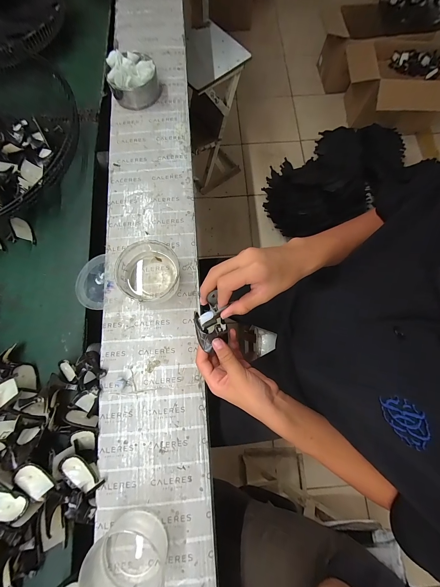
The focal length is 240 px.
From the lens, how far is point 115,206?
0.546 m

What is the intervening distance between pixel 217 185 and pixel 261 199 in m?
0.311

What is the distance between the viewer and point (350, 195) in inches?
52.22

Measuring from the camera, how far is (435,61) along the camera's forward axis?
4.787 feet

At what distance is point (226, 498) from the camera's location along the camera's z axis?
634 millimetres

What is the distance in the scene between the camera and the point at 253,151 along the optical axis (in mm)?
1622

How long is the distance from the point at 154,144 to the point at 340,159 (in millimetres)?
1432

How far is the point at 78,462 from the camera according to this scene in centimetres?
41.4

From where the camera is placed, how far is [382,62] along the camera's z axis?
1.545m

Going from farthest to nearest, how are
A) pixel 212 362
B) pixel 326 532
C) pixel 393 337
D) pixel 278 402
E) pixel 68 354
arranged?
pixel 326 532 > pixel 68 354 > pixel 212 362 > pixel 278 402 > pixel 393 337

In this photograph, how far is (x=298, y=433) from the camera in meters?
0.322

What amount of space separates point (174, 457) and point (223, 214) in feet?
4.452

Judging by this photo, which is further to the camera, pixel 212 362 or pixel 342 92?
pixel 342 92

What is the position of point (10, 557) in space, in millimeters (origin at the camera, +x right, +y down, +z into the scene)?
(-306, 385, 350)

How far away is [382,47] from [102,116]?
192.1 centimetres

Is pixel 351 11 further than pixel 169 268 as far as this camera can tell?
Yes

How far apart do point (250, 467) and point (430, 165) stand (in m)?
2.054

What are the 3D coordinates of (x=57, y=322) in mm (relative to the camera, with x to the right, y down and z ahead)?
(-342, 60, 502)

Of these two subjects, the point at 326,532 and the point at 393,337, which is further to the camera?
the point at 326,532

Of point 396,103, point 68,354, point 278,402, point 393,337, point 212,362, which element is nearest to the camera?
point 393,337

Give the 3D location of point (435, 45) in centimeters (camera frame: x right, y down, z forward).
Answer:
(137.2, -157.6, 152.4)

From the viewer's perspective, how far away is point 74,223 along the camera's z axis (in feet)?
1.811

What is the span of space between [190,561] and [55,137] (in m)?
0.877
